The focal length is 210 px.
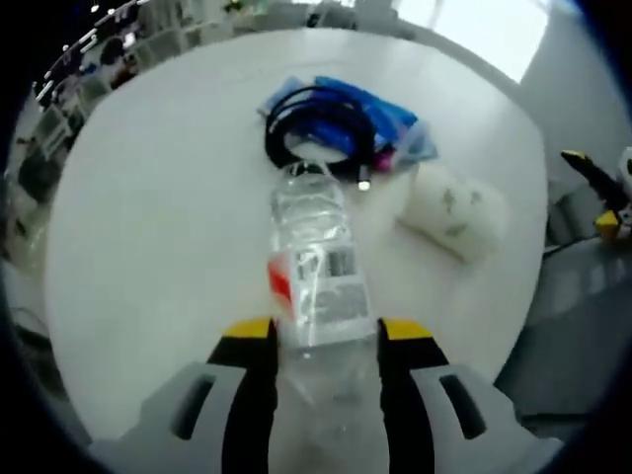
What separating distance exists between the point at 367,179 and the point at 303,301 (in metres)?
0.123

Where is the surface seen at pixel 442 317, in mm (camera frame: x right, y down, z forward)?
(100, 72, 147)

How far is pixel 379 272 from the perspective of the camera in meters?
0.160

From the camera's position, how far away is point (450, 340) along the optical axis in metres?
0.137

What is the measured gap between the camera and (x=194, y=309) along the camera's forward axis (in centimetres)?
12.7

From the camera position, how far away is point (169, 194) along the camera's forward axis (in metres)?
0.167

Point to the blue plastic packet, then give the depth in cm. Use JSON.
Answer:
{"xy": [390, 117], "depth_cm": 19.2}

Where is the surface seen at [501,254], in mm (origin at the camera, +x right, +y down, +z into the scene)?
(213, 26, 185)

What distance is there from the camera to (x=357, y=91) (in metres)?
0.194

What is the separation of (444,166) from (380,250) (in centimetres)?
16.7

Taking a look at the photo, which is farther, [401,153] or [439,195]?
[401,153]

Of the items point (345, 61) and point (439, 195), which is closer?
point (439, 195)

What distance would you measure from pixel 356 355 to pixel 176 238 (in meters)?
0.174

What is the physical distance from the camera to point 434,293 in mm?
156

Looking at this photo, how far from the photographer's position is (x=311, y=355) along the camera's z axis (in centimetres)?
12.5

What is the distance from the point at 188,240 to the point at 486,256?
0.296 m

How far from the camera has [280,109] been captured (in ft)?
0.638

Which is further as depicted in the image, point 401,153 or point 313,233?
point 401,153
